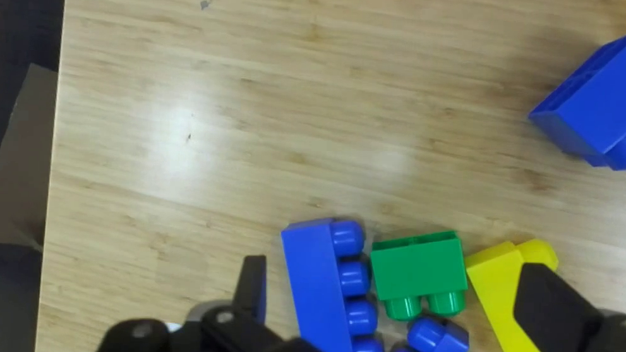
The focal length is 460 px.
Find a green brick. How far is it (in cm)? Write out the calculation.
Position in the image: (419, 268)
Edge pixels: (375, 284), (465, 271)
Span in pixels = √((465 − 375)² + (284 − 271)²) = 91 px
Real span ≈ 6.2 cm
Depth = focal length × real span ÷ span in pixels = 460 × 6.2 ÷ 91 = 31.3 cm
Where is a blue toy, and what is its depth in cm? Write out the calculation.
Position in the image: (329, 280)
Edge pixels: (294, 304), (366, 292)
Span in pixels = √((366 − 294)² + (304 − 292)²) = 73 px
Real span ≈ 5.4 cm
Depth = focal length × real span ÷ span in pixels = 460 × 5.4 ÷ 73 = 34.0 cm
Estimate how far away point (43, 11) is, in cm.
124.8
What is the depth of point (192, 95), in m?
0.38
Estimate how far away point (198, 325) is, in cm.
11.7
